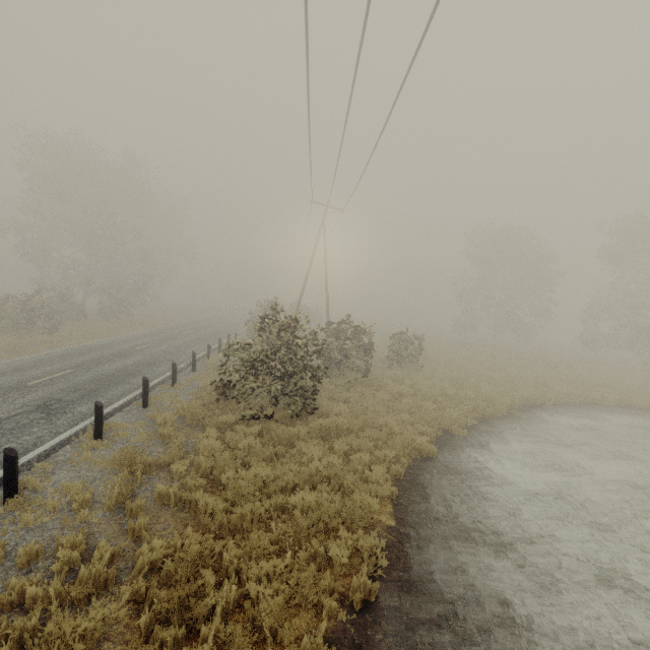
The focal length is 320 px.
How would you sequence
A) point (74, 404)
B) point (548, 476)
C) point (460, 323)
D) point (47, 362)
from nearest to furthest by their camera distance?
point (548, 476) < point (74, 404) < point (47, 362) < point (460, 323)

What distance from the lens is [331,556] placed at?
5.21 metres

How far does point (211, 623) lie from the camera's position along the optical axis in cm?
432

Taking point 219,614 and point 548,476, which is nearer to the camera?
point 219,614

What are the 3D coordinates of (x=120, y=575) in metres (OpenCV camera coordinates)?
(-2.98, 3.65, 4.73)

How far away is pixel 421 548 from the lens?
600 centimetres

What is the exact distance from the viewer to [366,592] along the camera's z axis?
4852 millimetres

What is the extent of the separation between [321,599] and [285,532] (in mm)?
1374

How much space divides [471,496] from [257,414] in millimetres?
6056

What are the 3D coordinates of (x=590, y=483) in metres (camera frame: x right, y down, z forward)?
(7.44, 4.45, 9.10)

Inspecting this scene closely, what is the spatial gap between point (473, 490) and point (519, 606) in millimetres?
3187

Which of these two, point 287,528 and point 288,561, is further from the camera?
point 287,528

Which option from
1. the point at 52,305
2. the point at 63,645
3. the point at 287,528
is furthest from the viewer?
the point at 52,305

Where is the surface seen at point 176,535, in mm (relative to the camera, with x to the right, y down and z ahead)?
(-2445, 3463, 5340)

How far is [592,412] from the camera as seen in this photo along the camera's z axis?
1552 centimetres

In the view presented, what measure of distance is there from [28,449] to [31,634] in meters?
5.15

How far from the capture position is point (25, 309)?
21.7m

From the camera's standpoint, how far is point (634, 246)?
92.6 feet

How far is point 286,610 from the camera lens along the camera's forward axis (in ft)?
15.0

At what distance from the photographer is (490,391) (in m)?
15.0

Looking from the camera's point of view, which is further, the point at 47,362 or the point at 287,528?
the point at 47,362

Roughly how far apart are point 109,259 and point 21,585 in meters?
33.3
